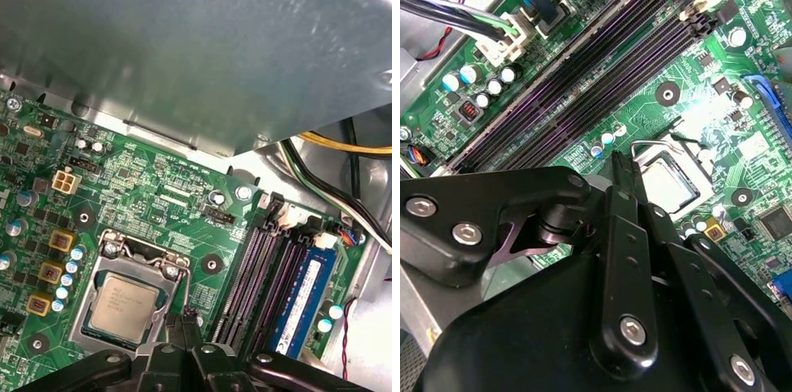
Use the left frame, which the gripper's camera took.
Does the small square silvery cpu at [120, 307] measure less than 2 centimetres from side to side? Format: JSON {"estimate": false}
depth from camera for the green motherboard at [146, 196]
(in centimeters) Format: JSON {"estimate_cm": 17.8}
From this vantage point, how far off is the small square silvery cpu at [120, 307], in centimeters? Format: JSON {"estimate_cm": 17.4}
